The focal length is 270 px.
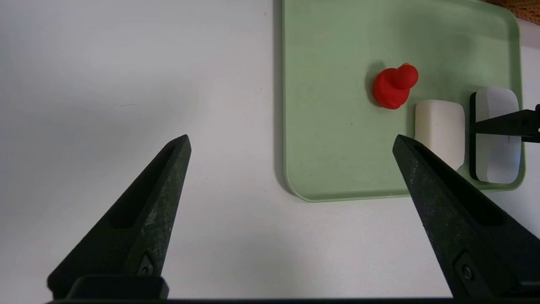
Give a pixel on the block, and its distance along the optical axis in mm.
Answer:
(438,126), 322 mm

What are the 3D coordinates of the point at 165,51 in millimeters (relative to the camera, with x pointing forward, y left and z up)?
(260, 98, 94)

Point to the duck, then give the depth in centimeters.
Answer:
[394, 86], 30.7 centimeters

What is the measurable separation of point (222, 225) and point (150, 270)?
19.5 cm

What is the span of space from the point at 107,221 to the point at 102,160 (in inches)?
7.60

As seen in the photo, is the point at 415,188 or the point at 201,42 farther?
the point at 201,42

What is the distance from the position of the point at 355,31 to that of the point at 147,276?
341mm

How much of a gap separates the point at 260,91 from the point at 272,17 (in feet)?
0.28

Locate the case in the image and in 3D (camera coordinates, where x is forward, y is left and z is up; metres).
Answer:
[498, 143], at (0.352, -0.302, 0.008)

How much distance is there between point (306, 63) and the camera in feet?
0.99

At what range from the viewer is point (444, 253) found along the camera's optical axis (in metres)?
0.09

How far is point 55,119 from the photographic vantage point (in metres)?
0.23

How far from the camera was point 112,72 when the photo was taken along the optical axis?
0.804 ft

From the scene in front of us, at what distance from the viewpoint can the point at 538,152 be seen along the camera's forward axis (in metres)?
0.42

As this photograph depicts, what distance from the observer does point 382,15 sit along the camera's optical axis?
338 mm

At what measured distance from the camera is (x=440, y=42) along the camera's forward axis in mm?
366

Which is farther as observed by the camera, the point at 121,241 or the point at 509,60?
the point at 509,60

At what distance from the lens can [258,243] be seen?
280 mm

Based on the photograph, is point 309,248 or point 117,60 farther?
point 309,248

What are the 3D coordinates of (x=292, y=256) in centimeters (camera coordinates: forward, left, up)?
(29.0, -2.7, -11.4)
